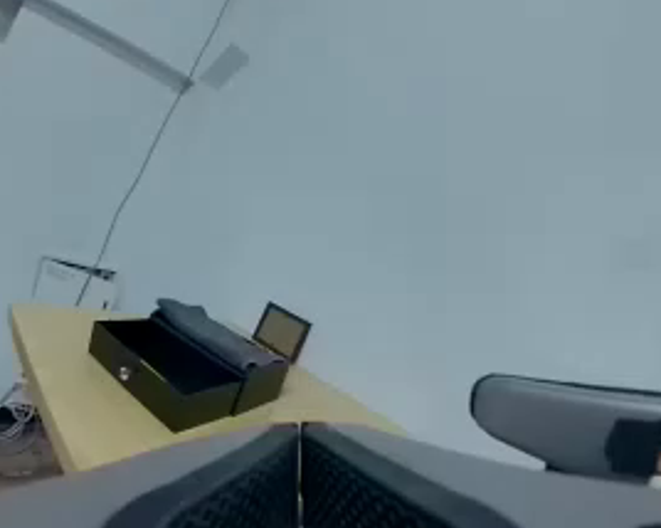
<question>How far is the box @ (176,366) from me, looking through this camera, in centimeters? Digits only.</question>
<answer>60.9</answer>
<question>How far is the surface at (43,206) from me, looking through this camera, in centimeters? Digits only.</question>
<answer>102.0</answer>
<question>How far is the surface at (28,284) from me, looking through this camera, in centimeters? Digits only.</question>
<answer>104.9</answer>
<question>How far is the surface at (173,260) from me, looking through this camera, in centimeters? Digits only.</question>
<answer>126.6</answer>
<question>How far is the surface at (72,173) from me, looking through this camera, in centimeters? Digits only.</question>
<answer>106.8</answer>
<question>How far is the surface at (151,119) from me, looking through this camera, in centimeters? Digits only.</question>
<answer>123.1</answer>
